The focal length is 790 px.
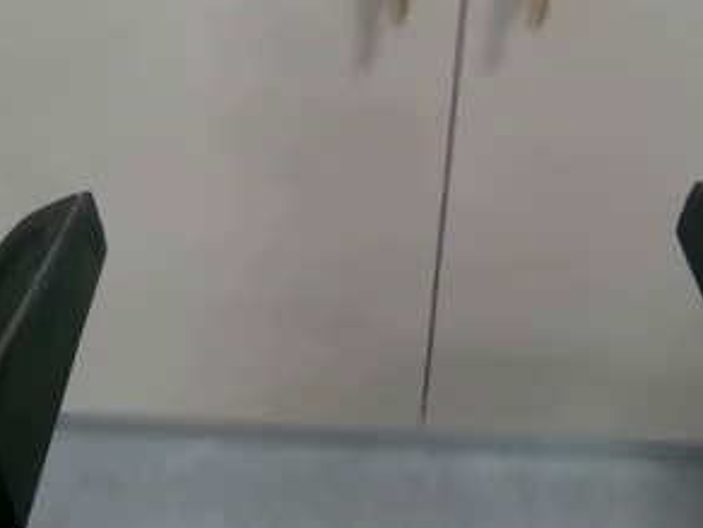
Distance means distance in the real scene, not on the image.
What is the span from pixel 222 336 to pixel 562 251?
29.0 cm

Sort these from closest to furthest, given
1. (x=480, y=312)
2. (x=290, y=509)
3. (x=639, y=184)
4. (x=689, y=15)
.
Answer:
(x=689, y=15) → (x=639, y=184) → (x=480, y=312) → (x=290, y=509)

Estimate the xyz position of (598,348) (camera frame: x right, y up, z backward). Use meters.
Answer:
(0.204, -0.071, -0.654)

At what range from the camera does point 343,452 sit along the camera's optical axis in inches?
33.99

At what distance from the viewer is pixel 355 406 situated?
0.73m

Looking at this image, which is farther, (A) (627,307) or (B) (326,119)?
(A) (627,307)

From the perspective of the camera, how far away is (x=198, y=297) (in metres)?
0.64

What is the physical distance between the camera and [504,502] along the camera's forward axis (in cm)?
82.1

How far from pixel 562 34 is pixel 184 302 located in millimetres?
360

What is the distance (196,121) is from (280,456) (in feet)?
1.53

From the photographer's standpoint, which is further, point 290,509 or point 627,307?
point 290,509

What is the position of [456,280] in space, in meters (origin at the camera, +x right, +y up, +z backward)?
(0.080, -0.014, -0.608)

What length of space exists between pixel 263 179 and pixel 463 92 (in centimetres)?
15.2

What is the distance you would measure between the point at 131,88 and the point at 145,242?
13.7 cm

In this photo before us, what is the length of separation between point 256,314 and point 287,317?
0.086ft

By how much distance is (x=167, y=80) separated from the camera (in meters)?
0.50

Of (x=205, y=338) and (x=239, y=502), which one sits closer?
(x=205, y=338)

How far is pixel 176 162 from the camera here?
542 mm

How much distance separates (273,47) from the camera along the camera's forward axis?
18.76 inches

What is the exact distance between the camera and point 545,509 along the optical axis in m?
0.81

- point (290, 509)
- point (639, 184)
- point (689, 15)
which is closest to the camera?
point (689, 15)

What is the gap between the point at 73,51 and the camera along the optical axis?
485 mm

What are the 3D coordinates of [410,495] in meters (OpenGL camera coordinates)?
(0.061, -0.246, -0.831)
